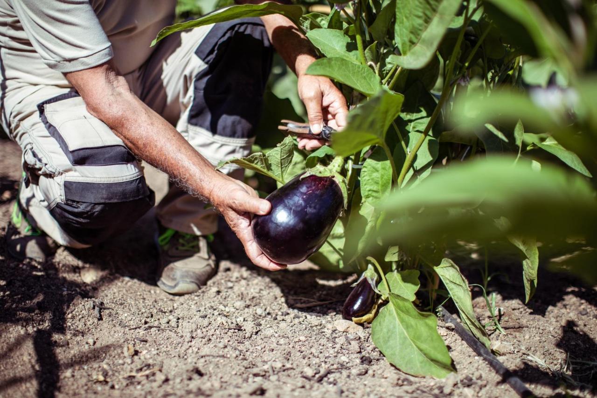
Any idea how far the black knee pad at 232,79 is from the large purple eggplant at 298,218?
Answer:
~40.0 centimetres
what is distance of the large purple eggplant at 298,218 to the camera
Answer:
~104.2 centimetres
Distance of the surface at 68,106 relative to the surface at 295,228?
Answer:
~47.2 centimetres
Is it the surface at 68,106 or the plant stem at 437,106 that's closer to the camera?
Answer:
the plant stem at 437,106
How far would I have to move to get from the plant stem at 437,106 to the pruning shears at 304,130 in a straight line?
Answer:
~22.2 centimetres
